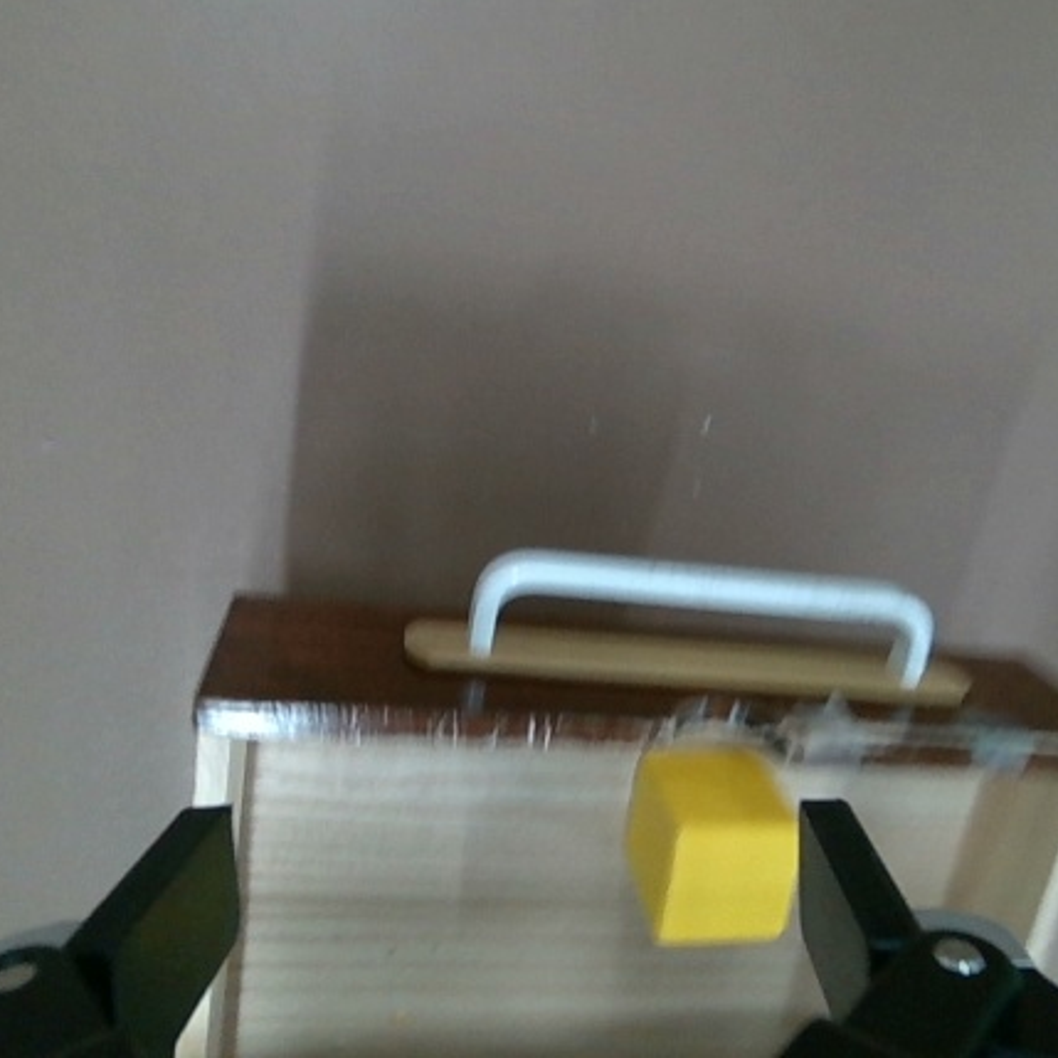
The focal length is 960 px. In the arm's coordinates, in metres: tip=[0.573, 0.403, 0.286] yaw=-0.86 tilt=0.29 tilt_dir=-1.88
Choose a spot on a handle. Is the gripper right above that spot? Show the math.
Handle: at (533, 570)
Spot straight below the gripper: (450, 382)
Gap right in the picture ≈ 0.019 m
Gap up in the picture ≈ -0.026 m
Picture right, in the arm's axes = (cos(yaw), sin(yaw)) = (cos(-0.86), sin(-0.86)) = (0.652, -0.758)
Picture up, in the arm's axes = (-sin(yaw), cos(yaw)) = (0.758, 0.652)
Move = gap right × picture right + gap up × picture up = 0.019 × (0.652, -0.758) + (-0.026) × (0.758, 0.652) = (-0.007, -0.031) m
New position = tip + move = (0.573, 0.403) + (-0.007, -0.031) = (0.566, 0.372) m
Length of the move = √((-0.007)² + (-0.031)²) = 0.032 m
Lined up (within 0.02 m)? 0.032 ≥ 0.02, so no
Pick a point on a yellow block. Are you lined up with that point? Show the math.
Yellow block: at (713, 829)
Spot straight below the gripper: (450, 382)
Gap right in the picture ≈ 0.074 m
Gap up in the picture ≈ -0.114 m
Picture right, in the arm's axes = (cos(yaw), sin(yaw)) = (cos(-0.86), sin(-0.86)) = (0.652, -0.758)
Picture up, in the arm's axes = (-sin(yaw), cos(yaw)) = (0.758, 0.652)
Move = gap right × picture right + gap up × picture up = 0.074 × (0.652, -0.758) + (-0.114) × (0.758, 0.652) = (-0.038, -0.130) m
New position = tip + move = (0.573, 0.403) + (-0.038, -0.130) = (0.535, 0.273) m
Length of the move = √((-0.038)² + (-0.130)²) = 0.135 m
Lined up (within 0.02 m)? 0.135 ≥ 0.02, so no
